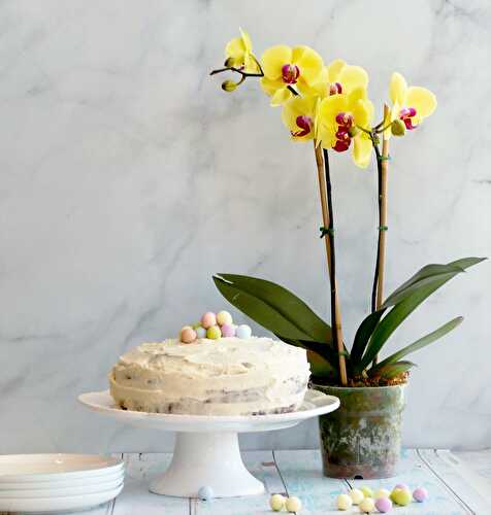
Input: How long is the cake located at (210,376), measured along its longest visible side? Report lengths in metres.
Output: Roughly 0.23 m
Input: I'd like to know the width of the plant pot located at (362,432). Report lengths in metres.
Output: Roughly 0.12 m
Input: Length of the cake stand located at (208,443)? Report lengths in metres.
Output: Roughly 0.30 m
